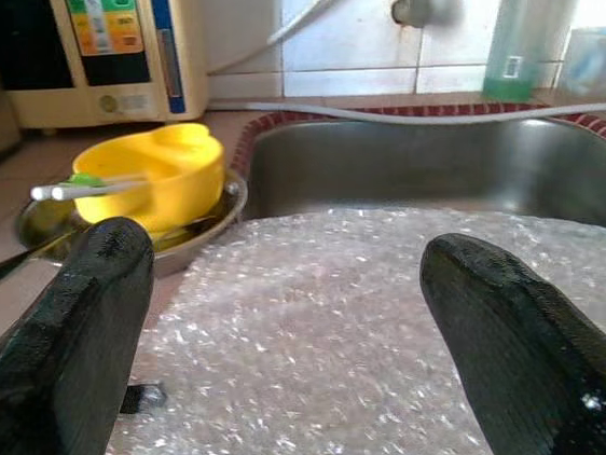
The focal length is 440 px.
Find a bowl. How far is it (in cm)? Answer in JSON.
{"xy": [178, 157], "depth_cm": 37.6}
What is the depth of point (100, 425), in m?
0.07
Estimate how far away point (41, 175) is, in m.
0.44
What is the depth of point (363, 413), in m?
0.17
